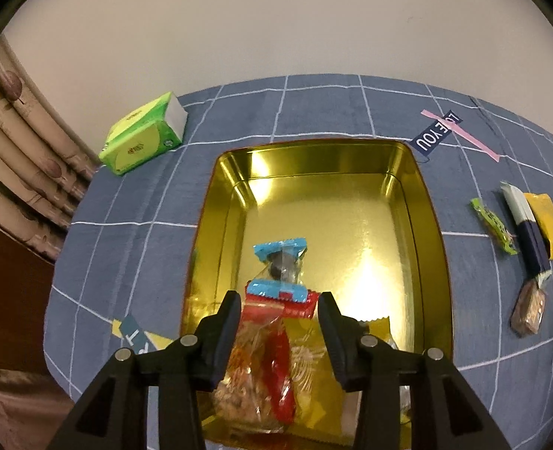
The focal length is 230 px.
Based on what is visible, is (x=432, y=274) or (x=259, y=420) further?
(x=432, y=274)

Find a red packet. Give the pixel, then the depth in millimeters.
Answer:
[279, 351], 133 millimeters

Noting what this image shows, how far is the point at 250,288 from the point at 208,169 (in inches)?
6.51

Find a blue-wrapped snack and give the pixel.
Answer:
[281, 265]

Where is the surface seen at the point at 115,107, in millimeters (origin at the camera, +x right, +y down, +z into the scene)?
(-422, -314, 433)

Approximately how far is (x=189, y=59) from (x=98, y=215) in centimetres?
32.6

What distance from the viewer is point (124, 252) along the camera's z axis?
23.4cm

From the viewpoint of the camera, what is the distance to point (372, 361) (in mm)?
62

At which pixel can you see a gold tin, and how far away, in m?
(428, 217), 0.144 m

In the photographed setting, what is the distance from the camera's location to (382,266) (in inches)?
6.78

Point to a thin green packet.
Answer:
(495, 224)

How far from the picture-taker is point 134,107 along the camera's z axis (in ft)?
1.43

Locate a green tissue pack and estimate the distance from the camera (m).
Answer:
(145,139), 0.274 m

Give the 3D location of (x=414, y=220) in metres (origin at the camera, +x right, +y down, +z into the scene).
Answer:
(0.119, -0.005, 0.173)

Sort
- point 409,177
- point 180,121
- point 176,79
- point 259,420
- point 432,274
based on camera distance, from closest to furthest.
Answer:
1. point 259,420
2. point 432,274
3. point 409,177
4. point 180,121
5. point 176,79

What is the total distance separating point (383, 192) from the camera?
203 mm

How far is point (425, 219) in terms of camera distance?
0.15 m

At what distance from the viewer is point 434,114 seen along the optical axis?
9.69 inches

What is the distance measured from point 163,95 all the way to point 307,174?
270 millimetres

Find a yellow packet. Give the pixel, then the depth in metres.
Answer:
(312, 366), 0.121 metres

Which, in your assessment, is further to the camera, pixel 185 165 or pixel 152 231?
pixel 185 165

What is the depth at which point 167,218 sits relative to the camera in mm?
240

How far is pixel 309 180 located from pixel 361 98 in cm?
17.6
